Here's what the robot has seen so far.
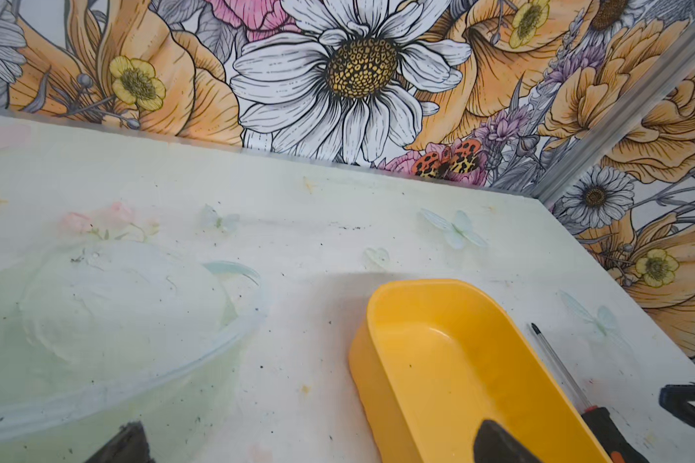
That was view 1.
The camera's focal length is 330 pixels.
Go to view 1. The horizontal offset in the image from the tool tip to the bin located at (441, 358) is 12.6 centimeters to the right.
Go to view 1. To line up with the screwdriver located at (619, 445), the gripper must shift right.
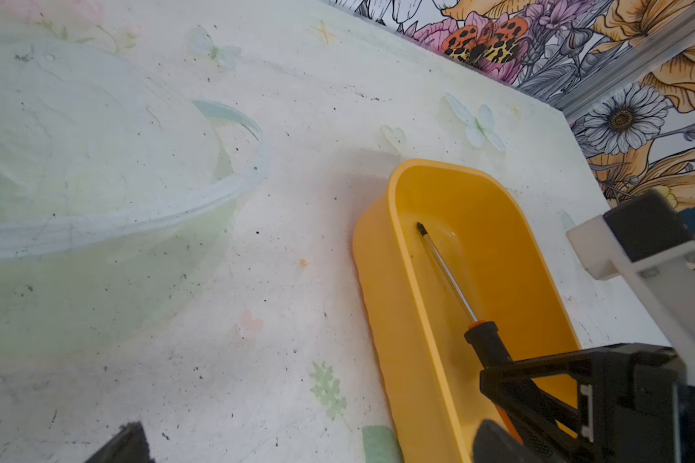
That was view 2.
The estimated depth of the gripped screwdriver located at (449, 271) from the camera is 30.4 centimeters.
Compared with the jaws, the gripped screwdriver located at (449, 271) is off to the right.
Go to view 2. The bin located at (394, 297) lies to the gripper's right.
